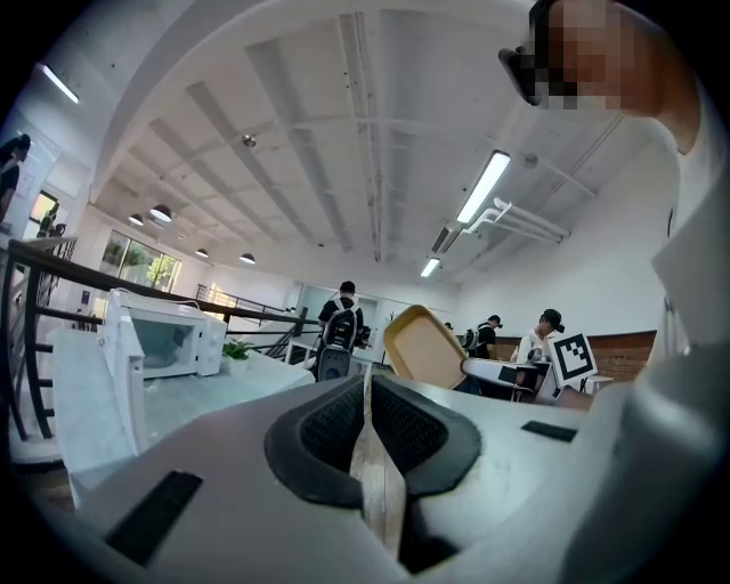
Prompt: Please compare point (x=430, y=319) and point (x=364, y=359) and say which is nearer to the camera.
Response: point (x=430, y=319)

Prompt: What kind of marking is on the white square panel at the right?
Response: A blocky black-and-white marker pattern

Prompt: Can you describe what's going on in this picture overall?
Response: This is a fisheye view from a gripper in a bright, white-walled room with a high beamed ceiling and hanging lights. Several people in dark caps are spread around the space, some wearing backpacks. A table with household items stands on the left beside a dark railing.

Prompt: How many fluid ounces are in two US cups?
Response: 16 fluid ounces

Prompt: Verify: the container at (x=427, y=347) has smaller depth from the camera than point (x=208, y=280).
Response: yes

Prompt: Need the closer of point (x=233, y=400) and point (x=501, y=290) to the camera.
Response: point (x=233, y=400)

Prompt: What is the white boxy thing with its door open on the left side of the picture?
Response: It is a white microwave.

